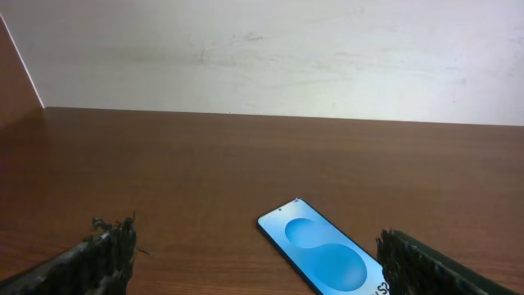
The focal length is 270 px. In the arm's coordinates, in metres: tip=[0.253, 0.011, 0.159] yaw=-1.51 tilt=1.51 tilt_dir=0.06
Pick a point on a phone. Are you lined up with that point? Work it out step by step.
Phone: pixel (339, 270)
Where the gripper would land, going straight down: below the picture
Offset right in the picture ≈ 0.081 m
Offset up in the picture ≈ 0.107 m
Picture right, in the arm's axes = (cos(yaw), sin(yaw)) = (cos(-1.51), sin(-1.51)) = (0.061, -0.998)
Picture up, in the arm's axes = (-sin(yaw), cos(yaw)) = (0.998, 0.061)
Move = offset right * picture right + offset up * picture up = 0.081 * (0.061, -0.998) + 0.107 * (0.998, 0.061) = (0.112, -0.074) m
New position = tip + move = (0.253, 0.011) + (0.112, -0.074) = (0.365, -0.063) m
Distance to move = sqrt(0.112^2 + (-0.074)^2) = 0.134 m
Lined up (within 0.02 m)? 0.134 >= 0.02, so no
